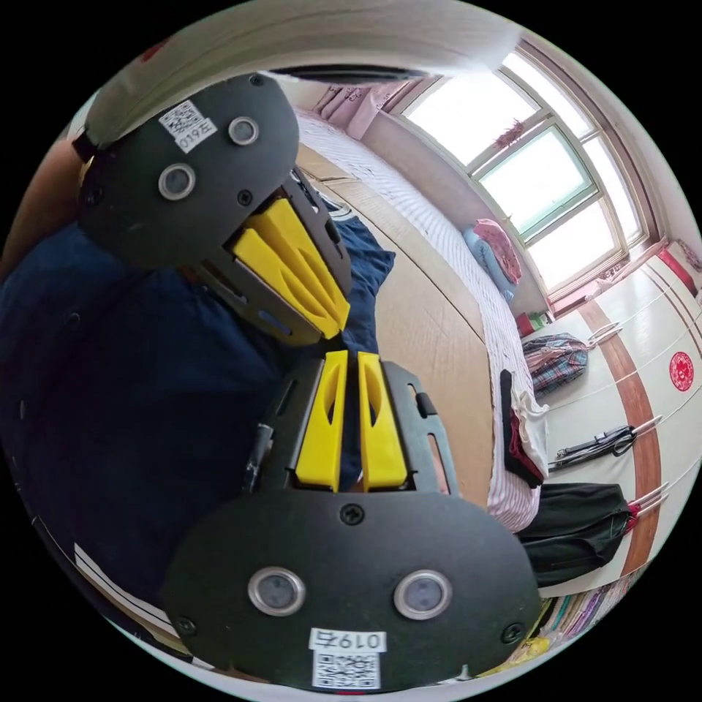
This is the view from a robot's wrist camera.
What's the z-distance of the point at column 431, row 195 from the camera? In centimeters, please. 188.2
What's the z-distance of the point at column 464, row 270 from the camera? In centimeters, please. 112.0
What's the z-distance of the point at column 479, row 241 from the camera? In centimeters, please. 160.7
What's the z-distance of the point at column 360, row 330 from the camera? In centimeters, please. 29.6
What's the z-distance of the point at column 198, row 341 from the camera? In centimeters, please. 17.2
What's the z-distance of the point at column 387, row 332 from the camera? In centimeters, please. 36.8
